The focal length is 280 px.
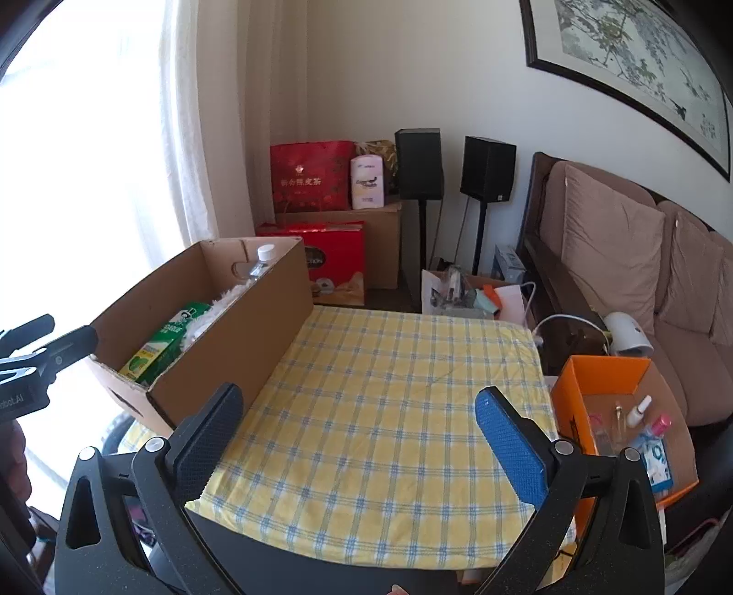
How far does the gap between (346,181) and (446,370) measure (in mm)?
601

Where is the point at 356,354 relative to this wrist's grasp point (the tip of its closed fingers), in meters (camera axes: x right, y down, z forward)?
(-0.005, 0.041, 0.299)

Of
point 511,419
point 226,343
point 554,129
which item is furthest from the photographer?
point 554,129

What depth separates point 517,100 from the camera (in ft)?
2.455

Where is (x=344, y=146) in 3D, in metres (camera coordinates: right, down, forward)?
(-0.041, -0.439, 0.696)

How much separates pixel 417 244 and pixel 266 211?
1.992 feet

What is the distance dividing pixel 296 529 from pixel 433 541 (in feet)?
0.440

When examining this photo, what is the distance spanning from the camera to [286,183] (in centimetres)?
74.5

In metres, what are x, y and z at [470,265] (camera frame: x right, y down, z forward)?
(0.485, -0.170, 1.156)

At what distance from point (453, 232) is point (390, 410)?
3.080 feet

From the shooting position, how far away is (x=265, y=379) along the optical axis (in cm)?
37.8

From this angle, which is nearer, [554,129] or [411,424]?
[411,424]

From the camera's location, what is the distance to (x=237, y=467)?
266 mm

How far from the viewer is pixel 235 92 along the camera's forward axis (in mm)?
456

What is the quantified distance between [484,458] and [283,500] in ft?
0.751

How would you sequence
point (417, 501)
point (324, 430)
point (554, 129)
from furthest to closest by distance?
point (554, 129) > point (324, 430) > point (417, 501)

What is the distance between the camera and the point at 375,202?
31.89 inches

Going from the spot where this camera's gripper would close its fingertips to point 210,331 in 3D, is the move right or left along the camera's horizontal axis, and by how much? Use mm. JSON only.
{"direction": "left", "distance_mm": 153}

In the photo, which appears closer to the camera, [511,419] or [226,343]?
[511,419]

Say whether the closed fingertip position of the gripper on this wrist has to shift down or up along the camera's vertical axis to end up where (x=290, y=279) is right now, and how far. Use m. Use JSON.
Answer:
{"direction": "up", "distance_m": 0.074}

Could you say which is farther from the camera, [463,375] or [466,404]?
[463,375]

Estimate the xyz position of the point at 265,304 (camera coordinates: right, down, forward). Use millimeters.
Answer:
(-124, 0, 358)

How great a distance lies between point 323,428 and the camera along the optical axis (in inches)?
12.60

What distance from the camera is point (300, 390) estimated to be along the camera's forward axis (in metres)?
0.371

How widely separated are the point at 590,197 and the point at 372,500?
41.79 inches

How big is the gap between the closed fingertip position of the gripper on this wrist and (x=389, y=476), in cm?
20.3

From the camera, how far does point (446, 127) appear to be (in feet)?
2.889
